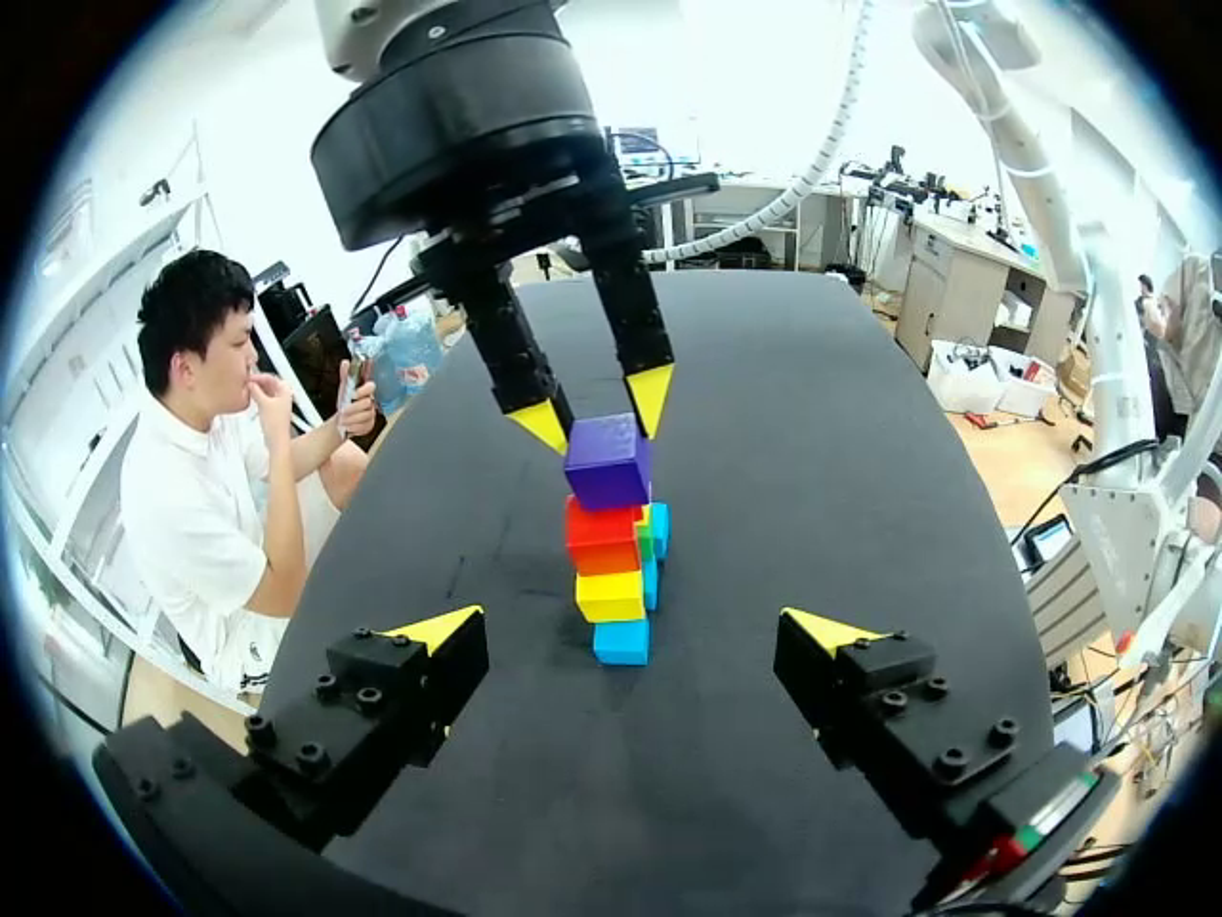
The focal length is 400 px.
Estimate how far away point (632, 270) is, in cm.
13.3
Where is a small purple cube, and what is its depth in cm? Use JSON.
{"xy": [608, 461], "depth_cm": 16.1}
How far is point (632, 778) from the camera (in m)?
0.189
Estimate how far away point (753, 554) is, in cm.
28.9
